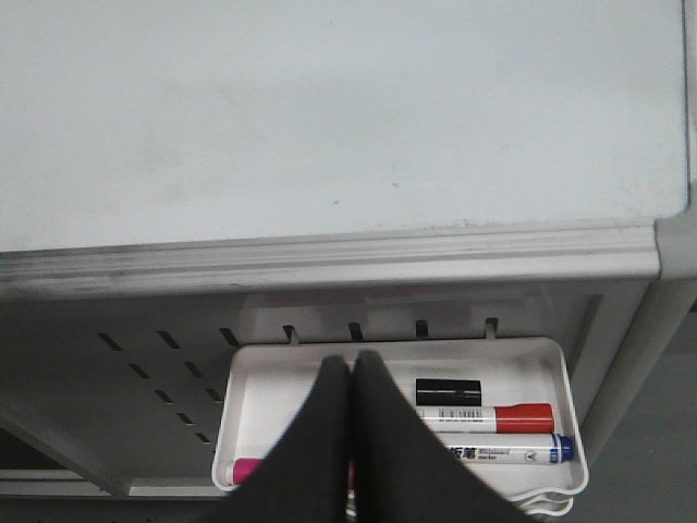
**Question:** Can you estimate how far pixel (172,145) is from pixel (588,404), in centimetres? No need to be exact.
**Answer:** 32 centimetres

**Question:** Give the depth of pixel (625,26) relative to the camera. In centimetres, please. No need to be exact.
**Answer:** 17 centimetres

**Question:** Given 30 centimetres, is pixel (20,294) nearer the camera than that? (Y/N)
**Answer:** Y

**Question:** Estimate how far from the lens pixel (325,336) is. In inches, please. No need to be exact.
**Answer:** 13 inches

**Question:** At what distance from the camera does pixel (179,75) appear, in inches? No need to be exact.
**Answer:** 8 inches

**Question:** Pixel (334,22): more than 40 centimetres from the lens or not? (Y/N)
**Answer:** N

